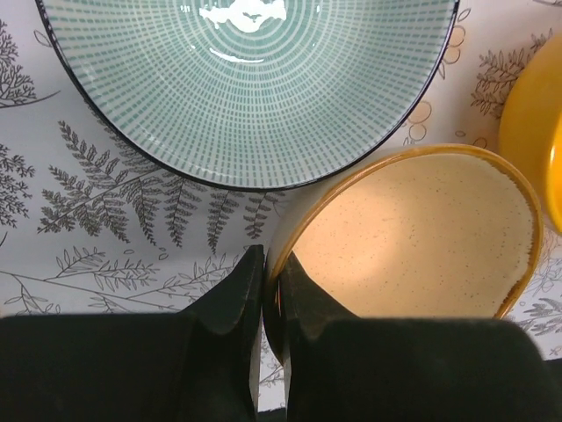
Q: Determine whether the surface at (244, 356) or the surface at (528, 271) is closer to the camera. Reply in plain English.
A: It looks like the surface at (244, 356) is nearer.
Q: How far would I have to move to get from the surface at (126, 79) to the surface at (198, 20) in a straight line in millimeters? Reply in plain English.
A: The distance is about 42 millimeters.
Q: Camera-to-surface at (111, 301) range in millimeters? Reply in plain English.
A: Looks like 182 millimeters.
